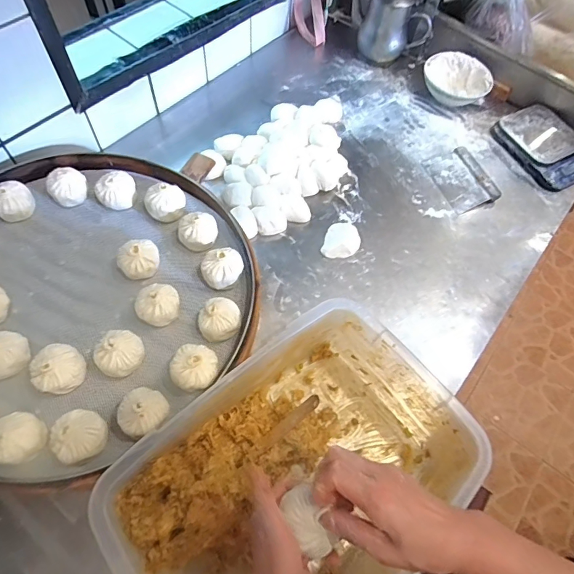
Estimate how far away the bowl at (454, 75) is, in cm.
95.4
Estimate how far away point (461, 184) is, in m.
0.832
